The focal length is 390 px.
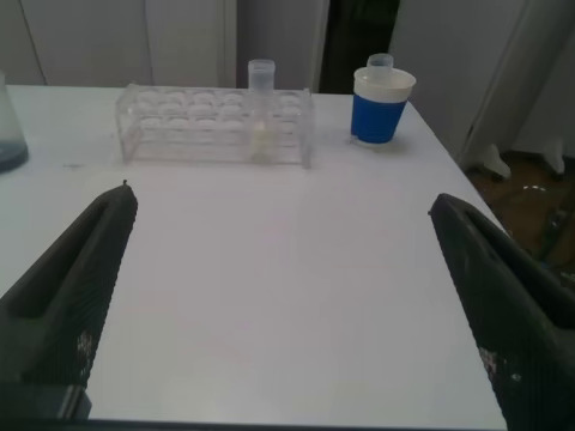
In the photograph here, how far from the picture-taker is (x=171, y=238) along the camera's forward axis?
0.377 meters

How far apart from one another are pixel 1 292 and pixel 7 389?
324mm

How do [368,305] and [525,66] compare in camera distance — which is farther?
[525,66]

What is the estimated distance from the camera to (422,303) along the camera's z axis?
1.129 feet

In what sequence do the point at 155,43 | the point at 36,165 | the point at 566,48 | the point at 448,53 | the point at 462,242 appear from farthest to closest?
the point at 566,48 → the point at 448,53 → the point at 155,43 → the point at 36,165 → the point at 462,242

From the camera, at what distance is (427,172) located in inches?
20.04

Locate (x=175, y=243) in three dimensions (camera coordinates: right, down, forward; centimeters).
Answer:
(-11.0, 2.7, 37.2)

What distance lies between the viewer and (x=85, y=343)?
8.3cm

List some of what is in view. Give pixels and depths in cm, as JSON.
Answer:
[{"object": "white-pigment tube", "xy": [261, 114], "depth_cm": 46.9}]

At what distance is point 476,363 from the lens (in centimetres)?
30.4

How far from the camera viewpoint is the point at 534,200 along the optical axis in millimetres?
1694

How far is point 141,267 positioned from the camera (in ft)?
1.132

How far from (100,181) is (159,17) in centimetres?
96.5

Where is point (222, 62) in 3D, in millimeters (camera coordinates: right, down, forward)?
(-184, -428, 1079)

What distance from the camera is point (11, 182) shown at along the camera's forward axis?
1.392ft

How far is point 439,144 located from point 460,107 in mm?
1153

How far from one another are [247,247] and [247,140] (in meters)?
0.163

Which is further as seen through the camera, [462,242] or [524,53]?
[524,53]
